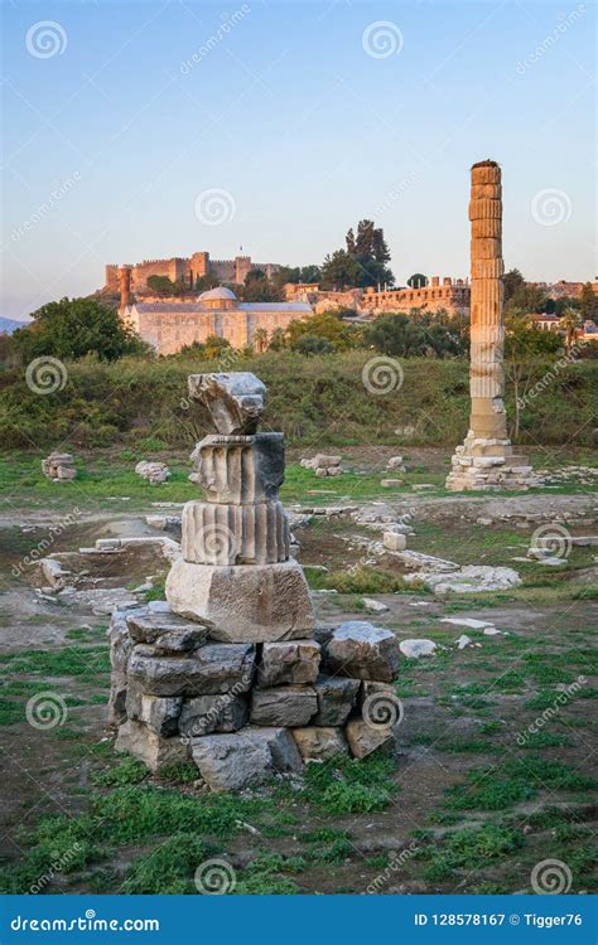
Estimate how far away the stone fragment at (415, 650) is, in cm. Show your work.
Edges: (399, 648), (437, 648)
Real span ≈ 35.7 cm
Span in pixels = 437 - 399 = 38 px
Focal length ≈ 1090 px
Depth = focal length × real span / span in pixels = 1090 × 35.7 / 38 = 1024.0 cm
